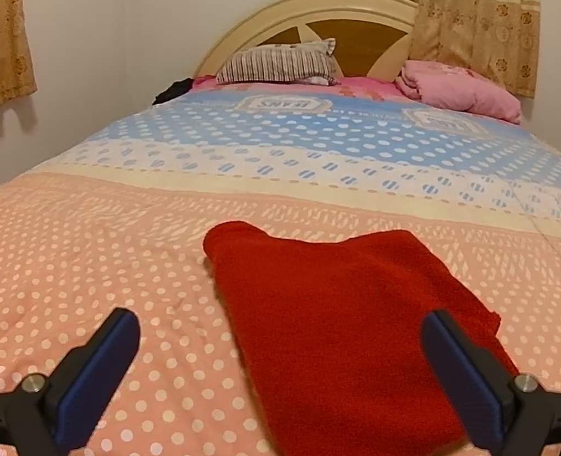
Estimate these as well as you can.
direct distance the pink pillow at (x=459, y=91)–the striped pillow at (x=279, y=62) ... 0.9 m.
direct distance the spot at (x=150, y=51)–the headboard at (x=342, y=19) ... 1.3 m.
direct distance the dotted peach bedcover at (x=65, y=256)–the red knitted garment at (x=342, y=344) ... 0.3 m.
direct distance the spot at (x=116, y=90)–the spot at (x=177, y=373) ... 2.2 m.
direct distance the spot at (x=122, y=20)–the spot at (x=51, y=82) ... 0.7 m.
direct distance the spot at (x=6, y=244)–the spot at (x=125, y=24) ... 2.1 m.
